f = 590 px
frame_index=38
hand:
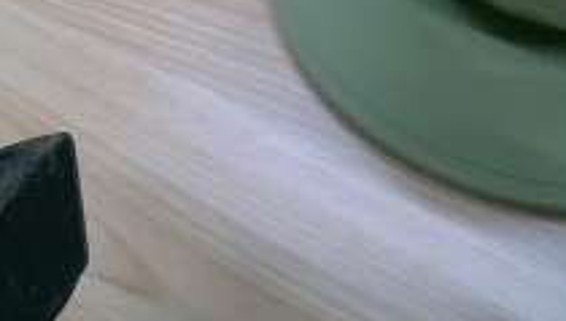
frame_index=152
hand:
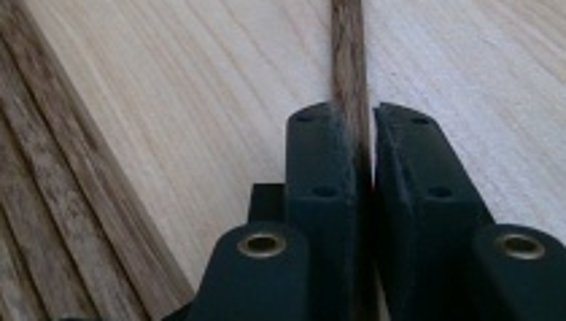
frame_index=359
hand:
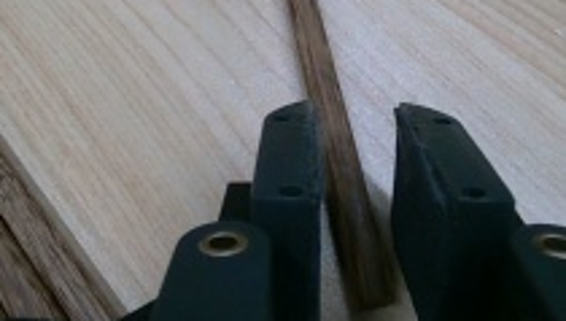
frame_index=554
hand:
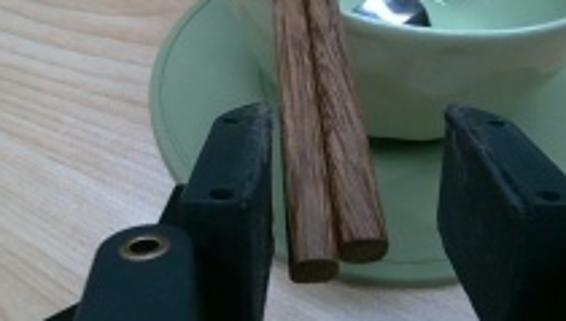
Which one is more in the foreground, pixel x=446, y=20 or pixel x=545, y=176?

Pixel x=545, y=176.

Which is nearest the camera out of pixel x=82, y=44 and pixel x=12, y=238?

Pixel x=12, y=238.

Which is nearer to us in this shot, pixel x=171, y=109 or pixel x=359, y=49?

Pixel x=359, y=49.

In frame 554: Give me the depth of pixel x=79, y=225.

0.173 m.

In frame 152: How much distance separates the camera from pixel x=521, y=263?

0.067 m.

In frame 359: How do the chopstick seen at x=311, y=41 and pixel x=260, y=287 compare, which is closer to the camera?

Pixel x=260, y=287.

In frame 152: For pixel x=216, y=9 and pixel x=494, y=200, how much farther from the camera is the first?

0.024 m.

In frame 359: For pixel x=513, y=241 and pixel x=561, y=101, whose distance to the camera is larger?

Pixel x=561, y=101.

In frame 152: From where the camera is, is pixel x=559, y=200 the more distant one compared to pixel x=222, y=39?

No.

